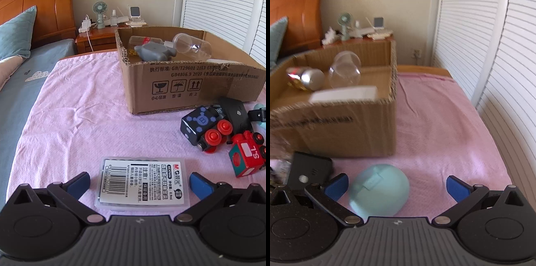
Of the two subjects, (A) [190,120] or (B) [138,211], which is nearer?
(B) [138,211]

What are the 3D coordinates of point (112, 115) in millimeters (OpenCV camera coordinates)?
(-28, -25, 207)

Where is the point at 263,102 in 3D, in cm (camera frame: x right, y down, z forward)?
(27.3, -6.8, 22.9)

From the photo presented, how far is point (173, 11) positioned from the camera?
93.2 centimetres

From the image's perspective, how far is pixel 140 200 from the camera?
0.13 m

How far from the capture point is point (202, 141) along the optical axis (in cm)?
15.3

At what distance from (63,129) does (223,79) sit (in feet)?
0.75

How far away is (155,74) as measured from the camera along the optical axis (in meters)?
0.16

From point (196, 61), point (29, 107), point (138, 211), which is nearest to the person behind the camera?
point (138, 211)

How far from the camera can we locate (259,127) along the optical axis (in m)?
0.19

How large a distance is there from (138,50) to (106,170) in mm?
141

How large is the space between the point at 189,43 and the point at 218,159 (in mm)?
248

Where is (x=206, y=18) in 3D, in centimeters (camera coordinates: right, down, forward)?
(45.4, -73.4, 67.9)

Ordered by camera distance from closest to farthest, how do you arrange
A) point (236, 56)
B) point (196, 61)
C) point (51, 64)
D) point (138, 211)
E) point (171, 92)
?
point (138, 211) → point (196, 61) → point (171, 92) → point (236, 56) → point (51, 64)

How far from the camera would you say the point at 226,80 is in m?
0.17

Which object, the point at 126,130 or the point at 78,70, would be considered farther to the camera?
the point at 78,70

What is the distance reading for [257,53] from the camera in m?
0.40

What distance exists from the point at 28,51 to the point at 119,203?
91.5cm

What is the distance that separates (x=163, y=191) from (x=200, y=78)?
140 millimetres

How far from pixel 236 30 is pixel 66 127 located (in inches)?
32.88

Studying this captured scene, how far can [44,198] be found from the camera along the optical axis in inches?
3.13

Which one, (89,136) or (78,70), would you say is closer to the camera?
(89,136)

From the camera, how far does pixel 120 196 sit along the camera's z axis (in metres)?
0.14
